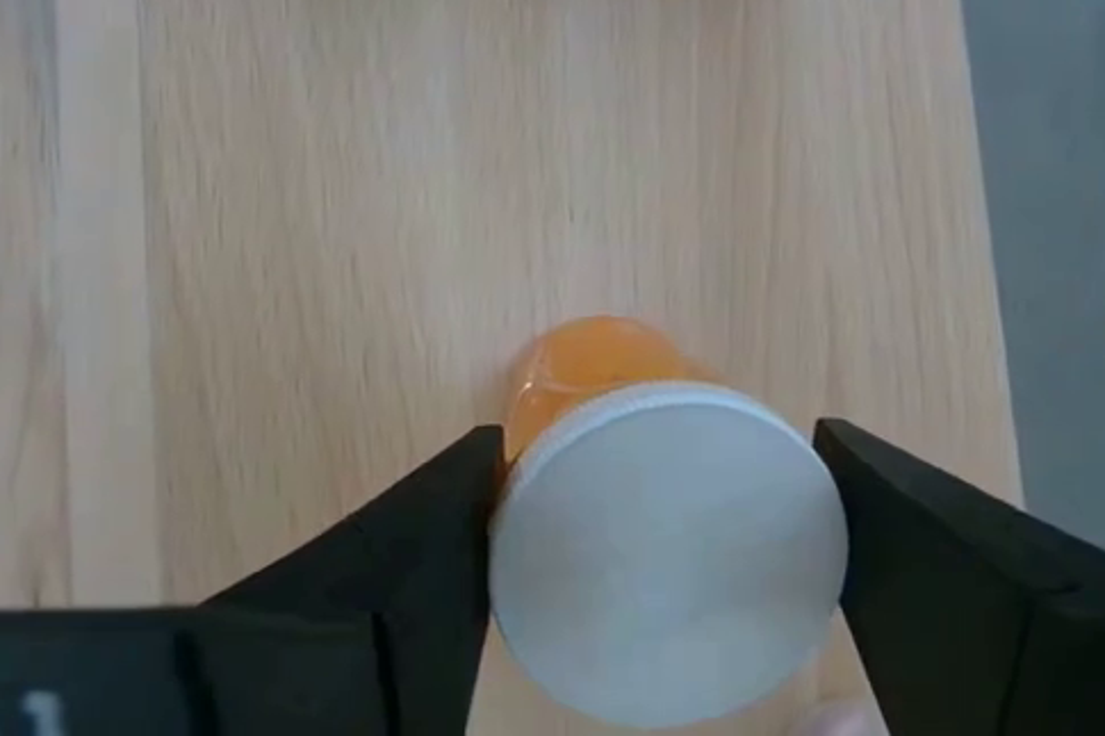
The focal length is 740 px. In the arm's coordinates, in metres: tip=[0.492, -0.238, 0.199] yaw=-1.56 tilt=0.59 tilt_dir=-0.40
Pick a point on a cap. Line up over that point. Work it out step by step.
Cap: at (668, 566)
Spot straight below the gripper: (654, 458)
Gap right in the picture ≈ -0.006 m
Gap up in the picture ≈ -0.013 m
Picture right, in the arm's axes = (cos(yaw), sin(yaw)) = (cos(-1.56), sin(-1.56)) = (0.011, -1.000)
Picture up, in the arm's axes = (-sin(yaw), cos(yaw)) = (1.000, 0.011)
Move = gap right · picture right + gap up · picture up = -0.006 · (0.011, -1.000) + (-0.013) · (1.000, 0.011) = (-0.013, 0.006) m
Target = tip + move = (0.492, -0.238) + (-0.013, 0.006) = (0.479, -0.232) m
Length of the move = √((-0.013)² + 0.006²) = 0.014 m
Lined up before the move (within 0.02 m)? 0.014 < 0.02, so yes
